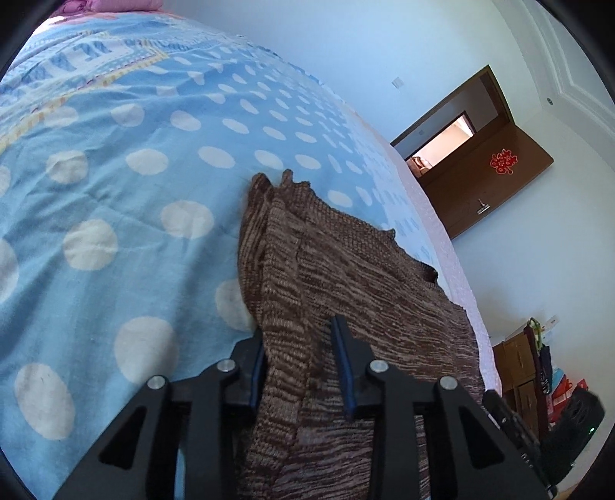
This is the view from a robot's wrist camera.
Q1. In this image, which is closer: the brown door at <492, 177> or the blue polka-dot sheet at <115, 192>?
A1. The blue polka-dot sheet

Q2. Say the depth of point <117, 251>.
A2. Approximately 8.3 centimetres

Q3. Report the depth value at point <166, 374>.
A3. Approximately 7.5 centimetres

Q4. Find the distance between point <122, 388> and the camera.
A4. Approximately 5.9 centimetres

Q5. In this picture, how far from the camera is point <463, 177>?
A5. Approximately 203.3 centimetres

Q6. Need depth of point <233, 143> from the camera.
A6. Approximately 18.4 centimetres

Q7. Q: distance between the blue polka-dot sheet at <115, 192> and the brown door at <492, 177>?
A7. Approximately 277.0 centimetres

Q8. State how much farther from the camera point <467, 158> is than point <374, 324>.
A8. Approximately 186.9 centimetres

